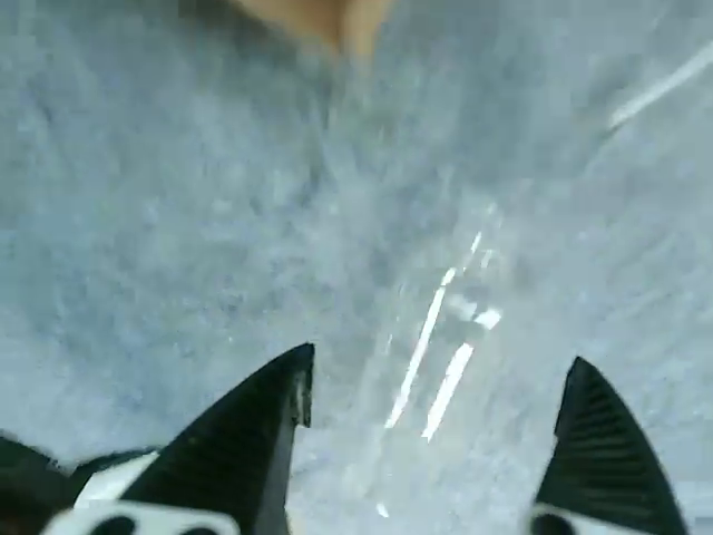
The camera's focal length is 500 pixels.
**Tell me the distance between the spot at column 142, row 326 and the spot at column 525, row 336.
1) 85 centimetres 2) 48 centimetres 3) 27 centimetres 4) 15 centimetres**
4) 15 centimetres

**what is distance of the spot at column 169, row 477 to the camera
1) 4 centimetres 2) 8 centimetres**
2) 8 centimetres

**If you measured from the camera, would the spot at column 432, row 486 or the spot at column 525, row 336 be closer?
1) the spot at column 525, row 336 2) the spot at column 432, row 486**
1) the spot at column 525, row 336

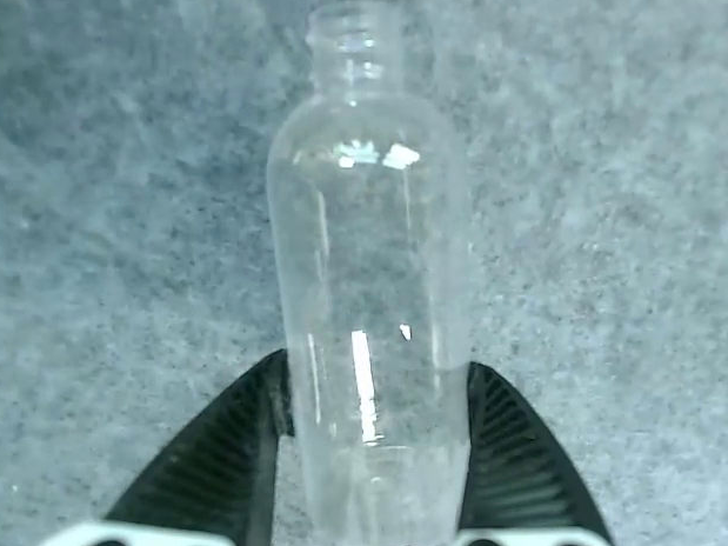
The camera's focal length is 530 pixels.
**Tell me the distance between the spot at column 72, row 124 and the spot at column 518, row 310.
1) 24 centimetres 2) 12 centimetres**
2) 12 centimetres

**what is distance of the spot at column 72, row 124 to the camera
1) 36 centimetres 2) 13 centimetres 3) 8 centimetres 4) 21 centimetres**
2) 13 centimetres

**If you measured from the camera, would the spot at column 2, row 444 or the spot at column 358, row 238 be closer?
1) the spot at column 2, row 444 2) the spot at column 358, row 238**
2) the spot at column 358, row 238

